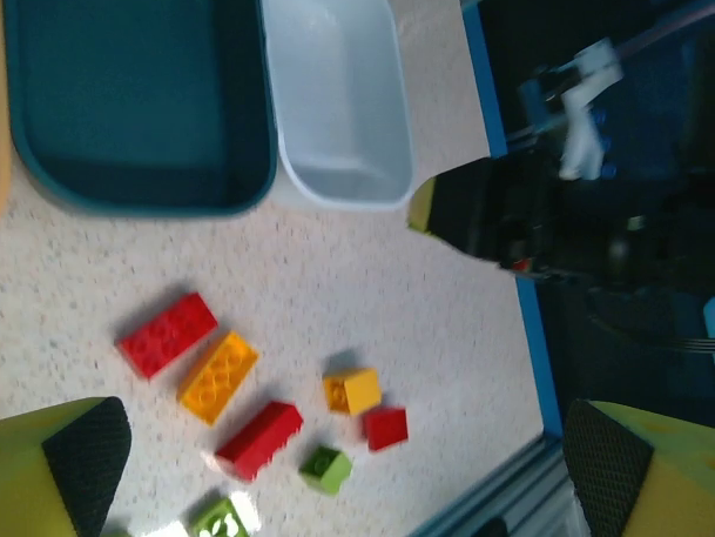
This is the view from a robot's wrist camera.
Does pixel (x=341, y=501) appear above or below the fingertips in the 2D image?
Below

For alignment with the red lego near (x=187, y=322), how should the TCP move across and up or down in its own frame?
Left 4.5 inches; down 4.7 inches

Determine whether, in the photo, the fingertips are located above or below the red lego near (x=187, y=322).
Below

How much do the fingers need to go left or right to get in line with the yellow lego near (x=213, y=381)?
Left 3.8 inches

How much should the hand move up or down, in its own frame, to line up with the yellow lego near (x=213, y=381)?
Down 6.2 inches

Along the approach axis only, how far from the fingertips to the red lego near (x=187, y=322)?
7.8 inches

